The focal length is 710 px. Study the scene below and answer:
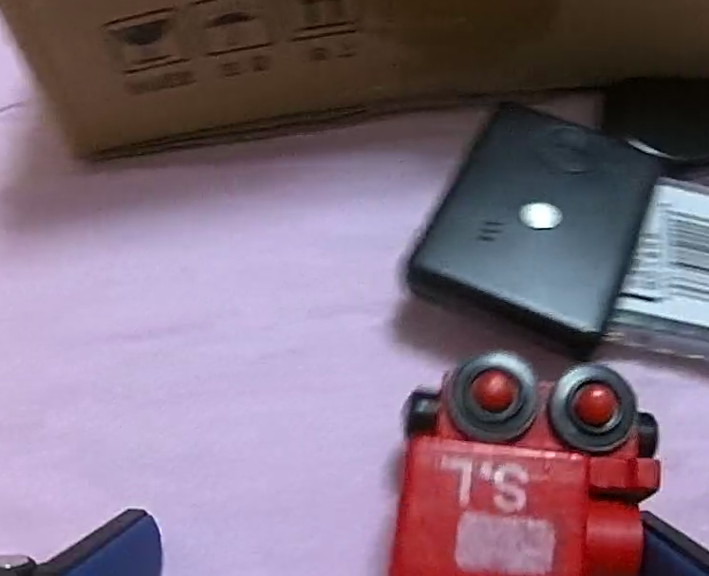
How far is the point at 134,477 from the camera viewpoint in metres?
0.156

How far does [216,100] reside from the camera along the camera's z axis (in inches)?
7.85

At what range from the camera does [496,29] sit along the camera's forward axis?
0.188 meters

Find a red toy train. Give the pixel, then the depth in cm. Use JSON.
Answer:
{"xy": [518, 490], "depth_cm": 12.0}

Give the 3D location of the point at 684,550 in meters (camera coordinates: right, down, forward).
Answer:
(0.055, 0.043, 0.103)

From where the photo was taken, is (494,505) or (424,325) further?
(424,325)

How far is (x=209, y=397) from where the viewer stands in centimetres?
16.7

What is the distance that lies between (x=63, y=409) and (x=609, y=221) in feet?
0.471

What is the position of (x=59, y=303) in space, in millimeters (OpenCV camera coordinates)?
(-82, 3, 184)

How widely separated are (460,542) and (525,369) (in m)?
0.035

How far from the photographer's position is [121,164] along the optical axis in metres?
0.211

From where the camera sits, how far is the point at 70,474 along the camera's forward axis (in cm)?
15.7

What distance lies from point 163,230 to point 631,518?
0.143 meters

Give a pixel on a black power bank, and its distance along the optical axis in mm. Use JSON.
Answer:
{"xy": [534, 225], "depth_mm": 164}

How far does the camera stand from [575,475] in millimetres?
120

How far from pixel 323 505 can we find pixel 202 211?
0.092 m

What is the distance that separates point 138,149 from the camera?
21.1 cm

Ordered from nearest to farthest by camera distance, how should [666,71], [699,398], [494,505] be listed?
[494,505], [699,398], [666,71]

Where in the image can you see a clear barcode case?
(691, 273)

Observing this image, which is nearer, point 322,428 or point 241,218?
point 322,428
